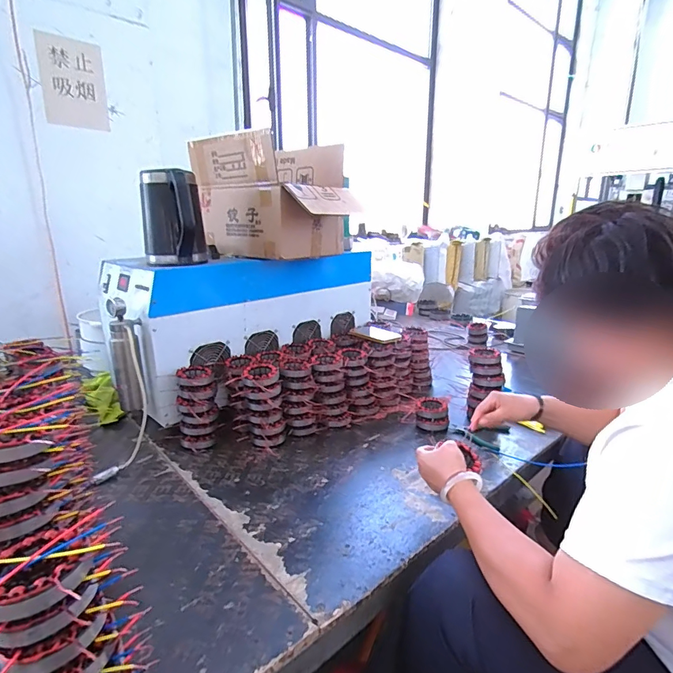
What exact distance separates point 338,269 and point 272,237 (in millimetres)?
317

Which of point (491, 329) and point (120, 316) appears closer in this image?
point (120, 316)

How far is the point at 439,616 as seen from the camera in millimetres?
577

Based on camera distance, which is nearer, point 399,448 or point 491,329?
point 399,448

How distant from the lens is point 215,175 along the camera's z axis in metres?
1.153

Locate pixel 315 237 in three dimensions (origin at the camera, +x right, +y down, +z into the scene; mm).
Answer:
(-57, -267, 1140)

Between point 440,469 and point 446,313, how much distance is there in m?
1.583

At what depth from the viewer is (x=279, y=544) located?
0.706 m

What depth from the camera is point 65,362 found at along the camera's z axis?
1.062 metres

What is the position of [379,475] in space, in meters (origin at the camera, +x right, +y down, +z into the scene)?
(0.093, 0.300, 0.913)

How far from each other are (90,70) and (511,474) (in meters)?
1.860

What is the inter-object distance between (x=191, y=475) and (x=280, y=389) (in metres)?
0.266

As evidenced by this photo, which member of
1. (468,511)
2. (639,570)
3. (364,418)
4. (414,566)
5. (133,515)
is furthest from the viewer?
(364,418)

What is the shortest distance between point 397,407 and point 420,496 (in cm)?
41.0

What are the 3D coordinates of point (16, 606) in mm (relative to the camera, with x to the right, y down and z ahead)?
(-270, 228, 357)

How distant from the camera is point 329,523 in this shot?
764 millimetres

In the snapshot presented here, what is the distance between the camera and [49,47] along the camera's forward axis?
140.2 cm

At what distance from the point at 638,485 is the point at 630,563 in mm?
82

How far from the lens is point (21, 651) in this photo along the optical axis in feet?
1.210

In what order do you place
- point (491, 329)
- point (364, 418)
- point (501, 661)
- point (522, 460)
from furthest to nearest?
1. point (491, 329)
2. point (364, 418)
3. point (522, 460)
4. point (501, 661)

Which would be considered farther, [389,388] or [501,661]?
[389,388]

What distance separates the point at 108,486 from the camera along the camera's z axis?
2.832ft

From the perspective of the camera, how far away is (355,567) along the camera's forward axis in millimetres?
661
